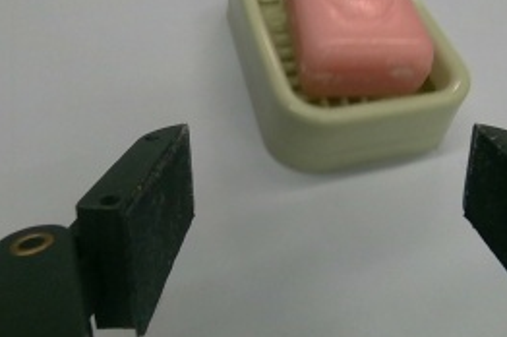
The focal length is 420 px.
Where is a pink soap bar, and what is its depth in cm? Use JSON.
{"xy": [357, 22], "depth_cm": 16.2}
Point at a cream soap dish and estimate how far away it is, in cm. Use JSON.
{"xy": [349, 136], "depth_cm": 16.1}
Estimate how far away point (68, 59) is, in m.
0.202
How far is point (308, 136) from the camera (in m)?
0.159
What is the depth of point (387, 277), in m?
0.153
